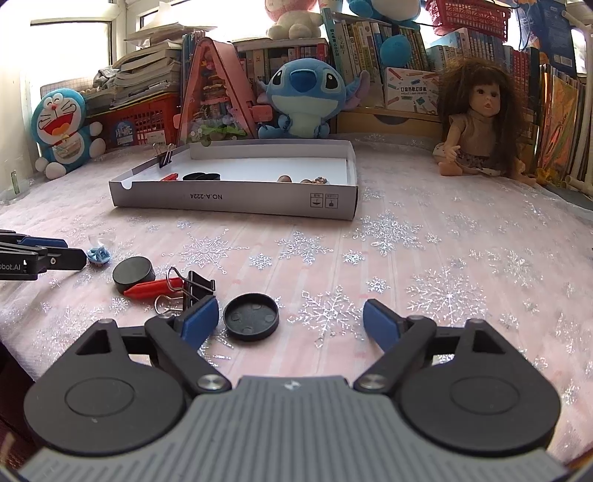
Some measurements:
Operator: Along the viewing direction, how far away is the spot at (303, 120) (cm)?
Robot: 46.3 cm, roughly.
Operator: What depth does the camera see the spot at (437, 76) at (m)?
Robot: Looks like 0.456 m.
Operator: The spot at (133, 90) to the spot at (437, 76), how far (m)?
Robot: The distance is about 0.721 m.
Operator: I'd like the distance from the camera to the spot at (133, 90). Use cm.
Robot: Close to 54.8 cm.
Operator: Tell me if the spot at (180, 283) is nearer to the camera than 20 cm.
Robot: Yep
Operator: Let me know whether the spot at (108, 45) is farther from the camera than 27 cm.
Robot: Yep
